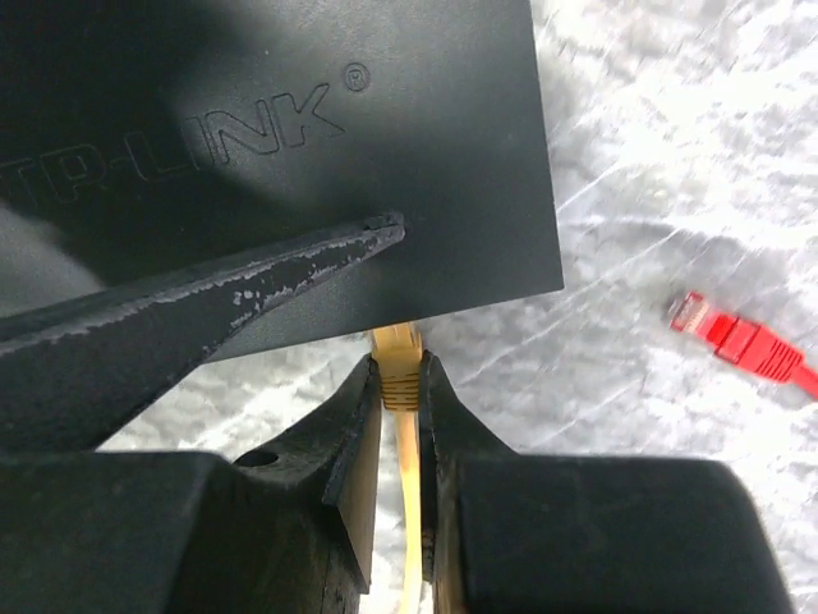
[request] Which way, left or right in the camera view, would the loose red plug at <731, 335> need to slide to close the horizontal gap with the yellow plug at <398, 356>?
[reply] Left.
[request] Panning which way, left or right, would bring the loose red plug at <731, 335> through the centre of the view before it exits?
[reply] Right.
